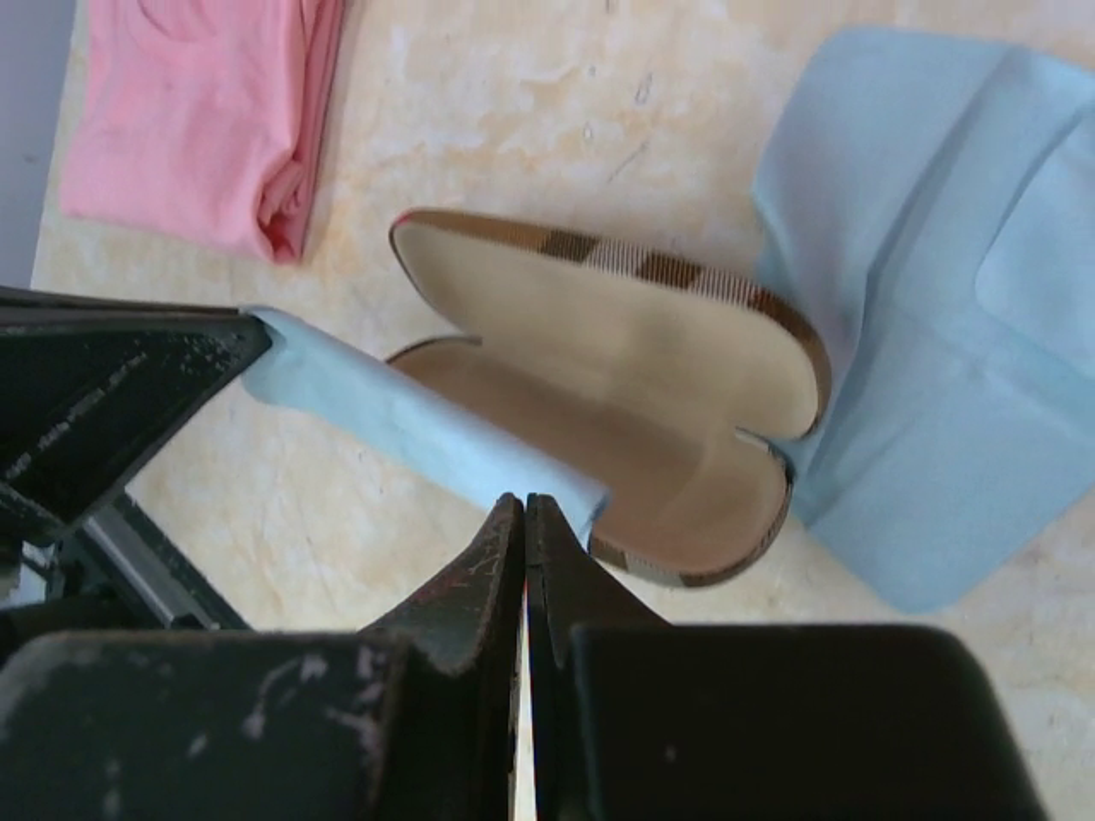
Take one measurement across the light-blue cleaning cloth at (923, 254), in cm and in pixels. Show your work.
Physical size ~ 16.2 cm
Endpoints: (923, 35), (923, 609)
Size in pixels = 609 - 35 = 574 px
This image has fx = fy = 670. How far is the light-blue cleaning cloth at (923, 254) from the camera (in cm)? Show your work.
Distance from the camera = focal length * physical size / size in pixels = 670 * 16.2 / 574 = 18.9 cm
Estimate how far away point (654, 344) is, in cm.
21.1
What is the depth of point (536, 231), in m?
0.200
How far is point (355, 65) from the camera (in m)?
0.322
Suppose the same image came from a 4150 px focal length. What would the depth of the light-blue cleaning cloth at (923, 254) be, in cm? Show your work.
Distance from the camera = focal length * physical size / size in pixels = 4150 * 16.2 / 574 = 117.1 cm
